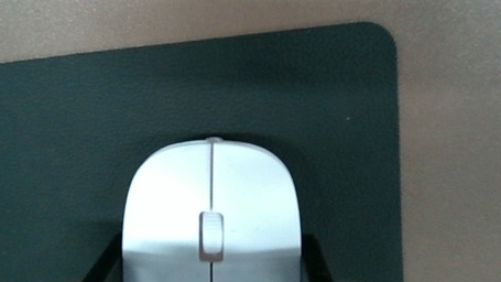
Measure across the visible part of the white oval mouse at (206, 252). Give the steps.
True size ≈ 5.5 cm
Endpoints: (122, 252), (300, 252)
Size in the image = 300 - 122 = 178 px
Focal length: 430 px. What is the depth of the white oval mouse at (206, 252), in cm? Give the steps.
Distance = focal length · true size / size in the image = 430 · 5.5 / 178 = 13.3 cm
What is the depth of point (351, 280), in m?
0.165
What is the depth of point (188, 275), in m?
0.131
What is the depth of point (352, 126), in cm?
15.2
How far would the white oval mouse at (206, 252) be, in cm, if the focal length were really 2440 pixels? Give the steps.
Distance = focal length · true size / size in the image = 2440 · 5.5 / 178 = 75.4 cm
